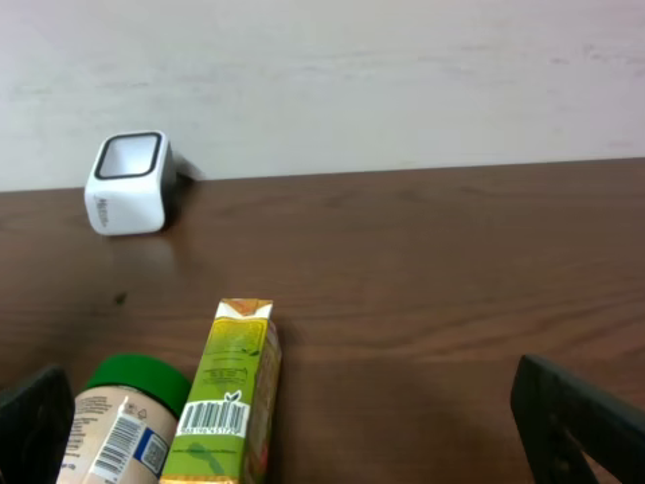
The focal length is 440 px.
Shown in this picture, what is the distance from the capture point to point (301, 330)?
34.8cm

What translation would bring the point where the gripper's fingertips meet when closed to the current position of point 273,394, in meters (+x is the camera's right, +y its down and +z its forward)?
(-0.023, 0.062, 0.180)

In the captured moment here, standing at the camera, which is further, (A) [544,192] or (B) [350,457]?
(A) [544,192]

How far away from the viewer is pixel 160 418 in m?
0.220

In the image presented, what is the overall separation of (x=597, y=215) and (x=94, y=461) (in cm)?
50.8

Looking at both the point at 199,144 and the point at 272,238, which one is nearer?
the point at 272,238

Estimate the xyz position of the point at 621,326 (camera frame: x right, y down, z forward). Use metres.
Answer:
(0.221, 0.063, 0.343)

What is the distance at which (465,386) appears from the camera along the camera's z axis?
0.976 ft

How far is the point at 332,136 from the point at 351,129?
26 mm

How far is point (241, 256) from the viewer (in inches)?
17.44

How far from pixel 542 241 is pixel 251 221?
12.03 inches

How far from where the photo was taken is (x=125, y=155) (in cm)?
50.1

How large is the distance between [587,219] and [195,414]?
44.7 centimetres

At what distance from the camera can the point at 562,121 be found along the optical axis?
0.582 m

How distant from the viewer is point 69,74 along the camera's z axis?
53.9 cm

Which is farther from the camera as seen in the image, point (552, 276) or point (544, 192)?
point (544, 192)

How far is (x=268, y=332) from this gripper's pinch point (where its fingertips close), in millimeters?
183

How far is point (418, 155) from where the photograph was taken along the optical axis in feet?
1.978

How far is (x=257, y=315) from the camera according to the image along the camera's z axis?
0.281m

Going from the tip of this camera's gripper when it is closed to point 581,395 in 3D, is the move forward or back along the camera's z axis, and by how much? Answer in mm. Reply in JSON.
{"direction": "back", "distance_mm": 17}

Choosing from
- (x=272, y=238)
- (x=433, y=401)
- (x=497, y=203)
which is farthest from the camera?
(x=497, y=203)

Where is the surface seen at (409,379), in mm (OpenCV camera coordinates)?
(58, 94, 304)

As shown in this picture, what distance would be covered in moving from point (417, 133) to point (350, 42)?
0.146 meters

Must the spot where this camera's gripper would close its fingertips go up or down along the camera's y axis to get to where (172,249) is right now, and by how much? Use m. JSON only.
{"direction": "up", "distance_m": 0.026}

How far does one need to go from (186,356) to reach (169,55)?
391 mm

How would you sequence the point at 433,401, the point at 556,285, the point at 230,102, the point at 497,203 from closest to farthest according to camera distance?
the point at 433,401 → the point at 556,285 → the point at 497,203 → the point at 230,102

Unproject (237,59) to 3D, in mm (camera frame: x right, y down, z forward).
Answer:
(-107, -227, 535)
